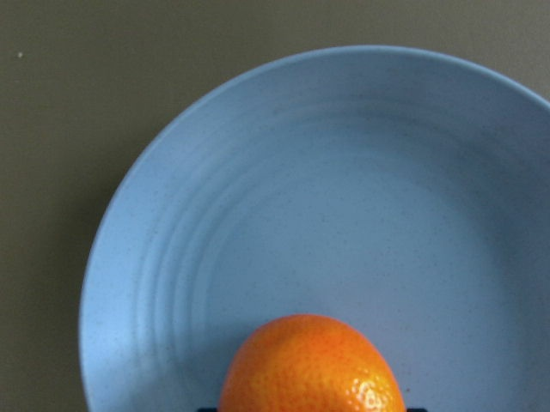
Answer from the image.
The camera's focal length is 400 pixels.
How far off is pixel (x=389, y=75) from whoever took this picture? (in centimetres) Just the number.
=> 16
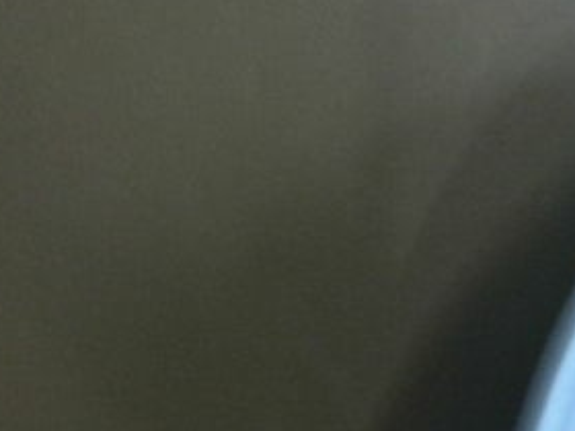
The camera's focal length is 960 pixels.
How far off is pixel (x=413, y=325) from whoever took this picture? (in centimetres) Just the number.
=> 17
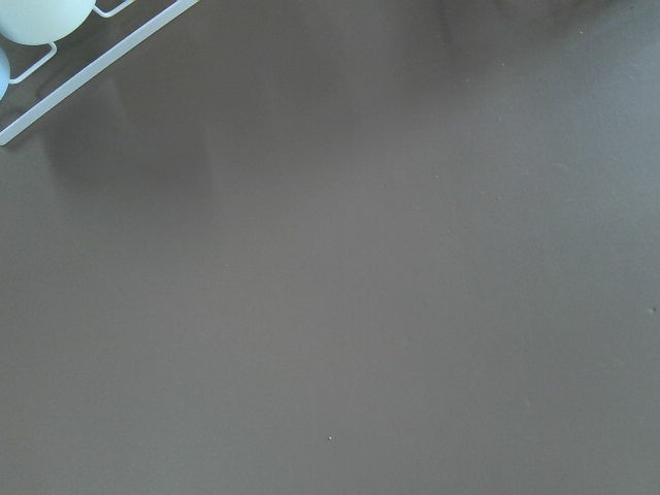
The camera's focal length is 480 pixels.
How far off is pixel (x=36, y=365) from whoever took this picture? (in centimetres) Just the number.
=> 37
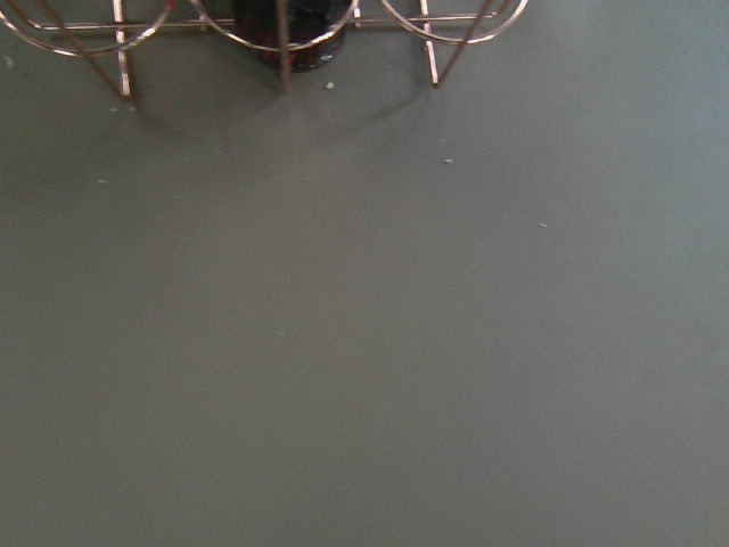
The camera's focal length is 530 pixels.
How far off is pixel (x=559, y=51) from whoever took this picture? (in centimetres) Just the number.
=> 33
